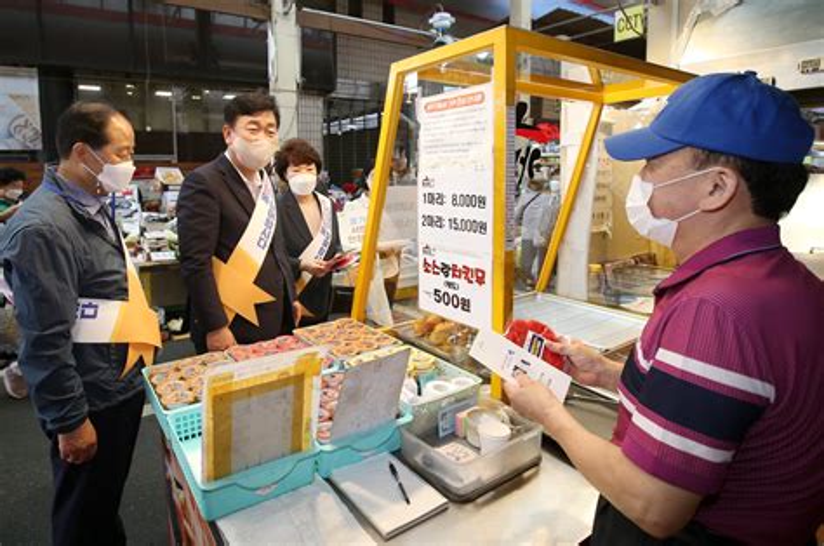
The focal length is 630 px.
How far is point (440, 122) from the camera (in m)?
1.650
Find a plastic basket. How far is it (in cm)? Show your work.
Position in the image: (237, 482)
Opposite edges: (148, 397), (310, 484)
Span in the image = √((310 − 148)² + (484 − 397)²) = 184 px
Actual span ≈ 35.9 cm
Depth = focal length × actual span / span in the image = 630 × 35.9 / 184 = 122.9 cm
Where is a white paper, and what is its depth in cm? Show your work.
Position in the image: (456, 206)
Opposite edges: (456, 91), (456, 320)
Span in the image = 320 − 91 = 229 px
Actual span ≈ 58.7 cm
Depth = focal length × actual span / span in the image = 630 × 58.7 / 229 = 161.5 cm
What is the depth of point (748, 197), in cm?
92.9
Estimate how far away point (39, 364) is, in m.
1.437
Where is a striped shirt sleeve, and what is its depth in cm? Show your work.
Position in the image: (696, 399)
Opposite edges: (675, 484), (717, 306)
Span in the image = √((717 − 675)² + (484 − 306)²) = 183 px
Actual span ≈ 24.3 cm
Depth = focal length × actual span / span in the image = 630 × 24.3 / 183 = 83.7 cm
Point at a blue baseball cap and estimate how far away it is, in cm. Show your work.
Position in the image: (722, 122)
Opposite edges: (607, 138), (802, 117)
Span in the image = √((802 − 607)² + (138 − 117)²) = 196 px
Actual span ≈ 28.5 cm
Depth = focal length × actual span / span in the image = 630 × 28.5 / 196 = 91.6 cm
